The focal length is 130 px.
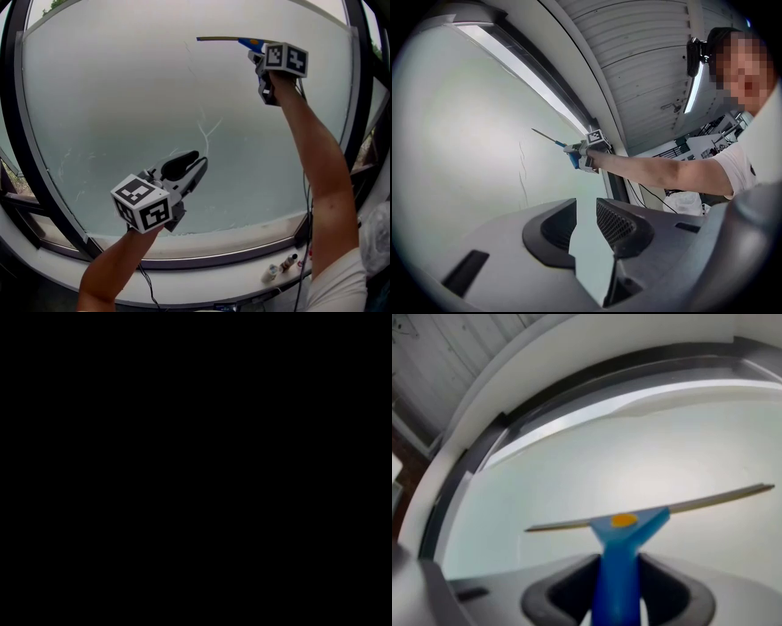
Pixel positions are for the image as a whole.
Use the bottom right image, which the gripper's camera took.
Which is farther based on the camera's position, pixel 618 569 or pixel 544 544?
pixel 544 544

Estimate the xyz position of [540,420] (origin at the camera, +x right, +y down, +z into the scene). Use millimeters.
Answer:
(-317, -330, 906)

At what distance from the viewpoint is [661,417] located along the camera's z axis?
0.761ft

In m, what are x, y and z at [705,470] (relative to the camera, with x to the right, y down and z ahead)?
(0.149, -0.004, 0.130)

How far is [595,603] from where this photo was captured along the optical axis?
0.228 ft

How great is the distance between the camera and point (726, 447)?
12.9 cm

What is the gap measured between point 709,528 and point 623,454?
16.5 centimetres

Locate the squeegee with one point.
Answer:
(620, 567)

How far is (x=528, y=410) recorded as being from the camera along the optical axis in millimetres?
947

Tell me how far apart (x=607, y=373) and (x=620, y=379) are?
76 millimetres

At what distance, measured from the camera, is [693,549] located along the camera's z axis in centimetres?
9.0

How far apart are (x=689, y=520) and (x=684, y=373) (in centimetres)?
79.0

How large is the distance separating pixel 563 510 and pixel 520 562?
0.119 m

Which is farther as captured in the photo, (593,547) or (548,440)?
(548,440)

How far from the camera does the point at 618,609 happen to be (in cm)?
6.0

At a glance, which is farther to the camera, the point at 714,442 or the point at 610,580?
the point at 714,442

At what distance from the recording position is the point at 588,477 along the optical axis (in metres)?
0.225

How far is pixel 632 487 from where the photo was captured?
6.72 inches
